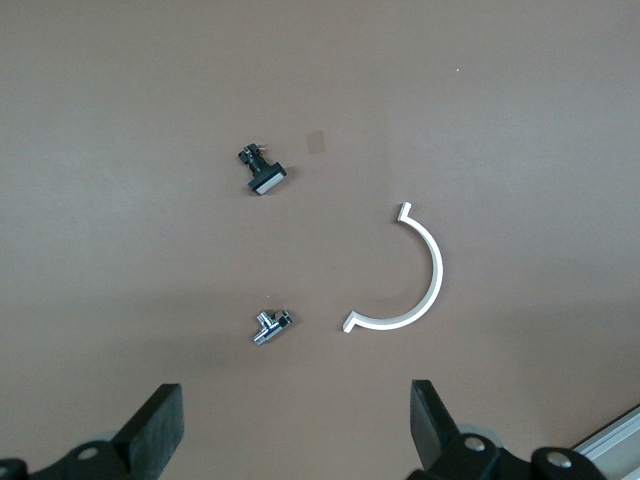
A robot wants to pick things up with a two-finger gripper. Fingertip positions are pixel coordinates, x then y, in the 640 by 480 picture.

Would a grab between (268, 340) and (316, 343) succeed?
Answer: No

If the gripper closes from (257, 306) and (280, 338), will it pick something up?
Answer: Yes

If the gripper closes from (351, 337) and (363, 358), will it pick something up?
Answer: No

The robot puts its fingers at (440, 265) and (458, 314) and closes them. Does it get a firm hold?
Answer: No

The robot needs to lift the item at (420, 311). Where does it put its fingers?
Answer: [[419, 288], [439, 298]]

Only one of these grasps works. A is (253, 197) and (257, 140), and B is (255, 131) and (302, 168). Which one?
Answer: A

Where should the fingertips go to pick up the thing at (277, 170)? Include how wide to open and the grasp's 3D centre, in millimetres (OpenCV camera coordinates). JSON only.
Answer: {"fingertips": [[240, 186], [271, 156]], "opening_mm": 59, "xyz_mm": [-91, -99, 527]}

